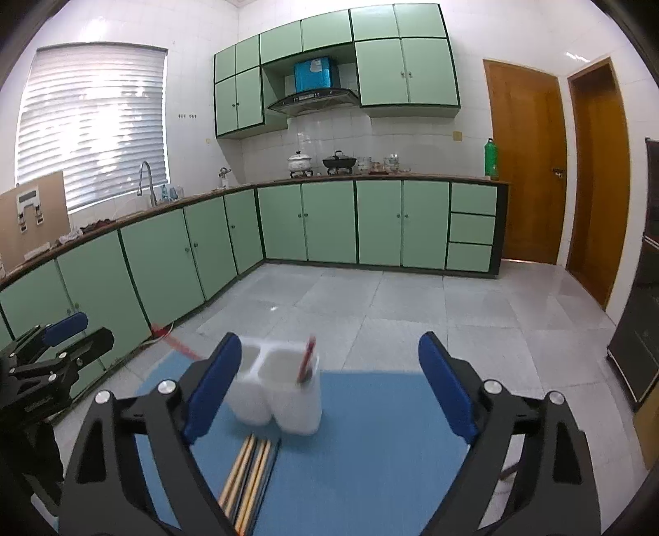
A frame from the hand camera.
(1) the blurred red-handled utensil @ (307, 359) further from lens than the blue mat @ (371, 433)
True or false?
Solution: false
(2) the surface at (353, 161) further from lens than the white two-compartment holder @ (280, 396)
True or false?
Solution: true
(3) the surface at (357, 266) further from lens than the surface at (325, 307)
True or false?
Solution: true
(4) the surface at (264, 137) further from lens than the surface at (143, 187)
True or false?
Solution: true
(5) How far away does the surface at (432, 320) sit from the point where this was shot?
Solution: about 1.38 metres
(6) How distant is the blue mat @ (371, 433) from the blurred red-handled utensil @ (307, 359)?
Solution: about 0.17 metres
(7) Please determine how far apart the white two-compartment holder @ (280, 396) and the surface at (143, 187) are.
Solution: about 2.07 metres
